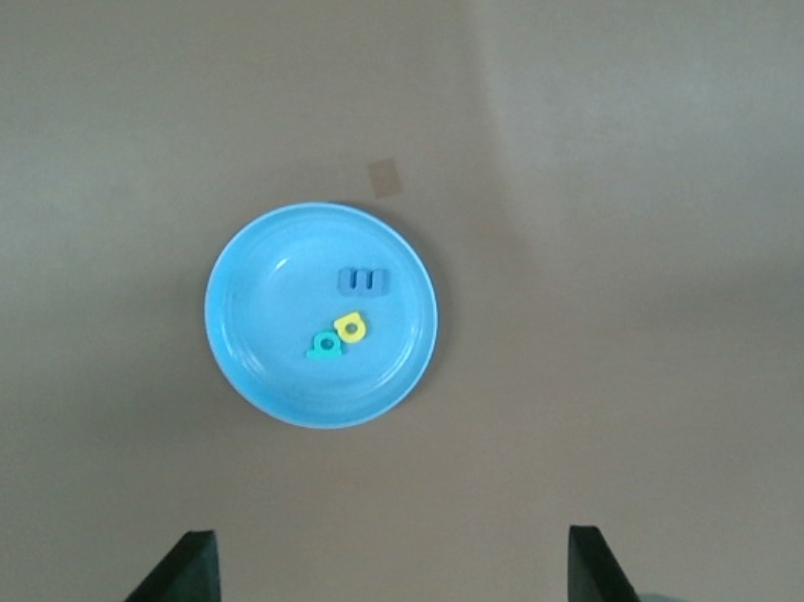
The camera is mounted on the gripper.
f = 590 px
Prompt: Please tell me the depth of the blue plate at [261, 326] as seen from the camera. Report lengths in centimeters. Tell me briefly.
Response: Somewhere near 52.4 centimetres.

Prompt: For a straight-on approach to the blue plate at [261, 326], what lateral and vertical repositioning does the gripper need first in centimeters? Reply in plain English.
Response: 14.3 centimetres left and 2.1 centimetres up to line up with the blue plate at [261, 326].

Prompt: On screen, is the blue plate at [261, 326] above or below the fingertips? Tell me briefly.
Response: In the picture, the blue plate at [261, 326] is above the fingertips.

